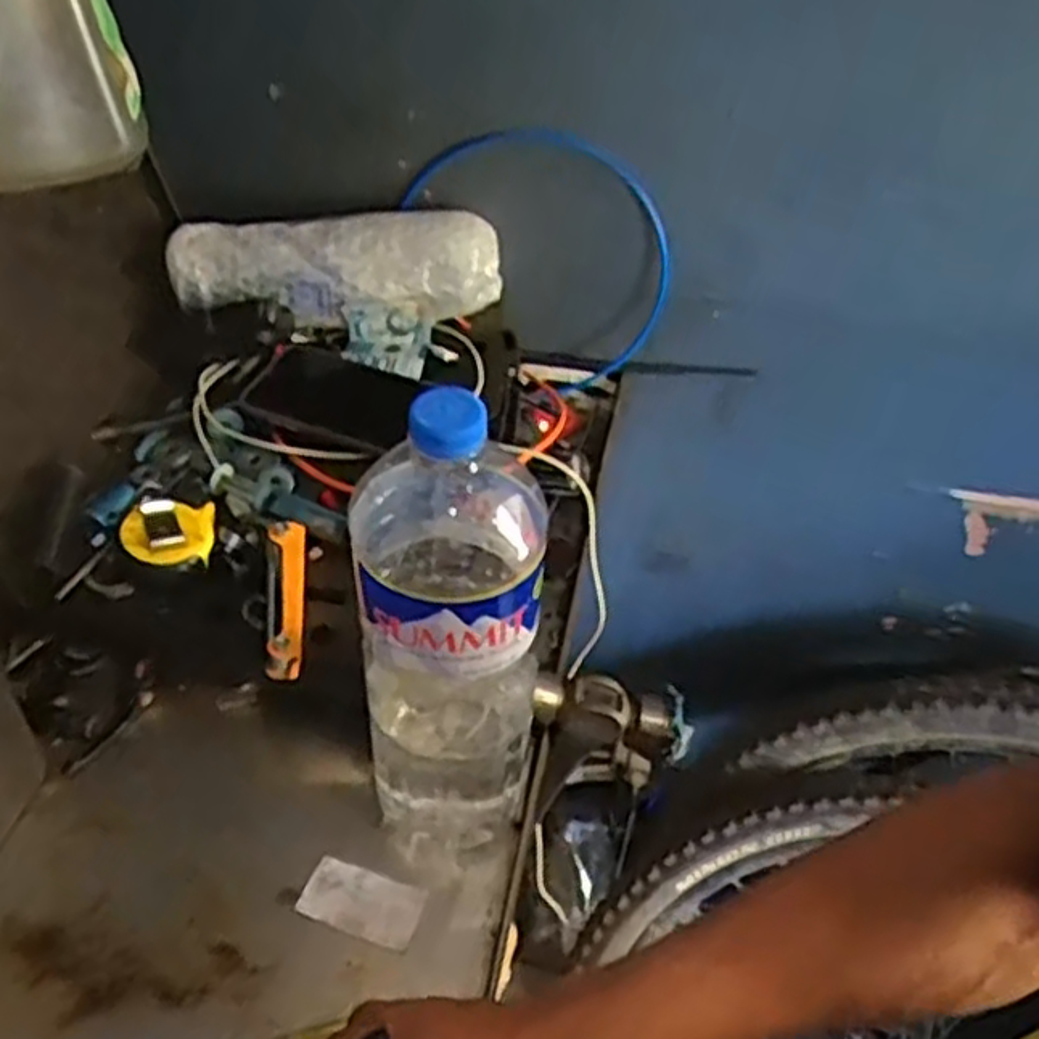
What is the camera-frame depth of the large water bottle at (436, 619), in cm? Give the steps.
Edges: (445, 386), (445, 849)
Physical span parallel to the image plane: about 23.4 cm
Span in the image = 849 - 386 = 463 px
Focal length: about 1030 px
Depth = focal length * physical span / span in the image = 1030 * 23.4 / 463 = 52.1 cm
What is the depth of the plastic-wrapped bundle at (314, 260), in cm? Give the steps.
Edges: (169, 277), (500, 262)
Physical span parallel to the image plane: about 25.8 cm
Span in the image = sqrt((500 - 169)^2 + (277 - 262)^2) = 331 px
Depth = focal length * physical span / span in the image = 1030 * 25.8 / 331 = 80.3 cm
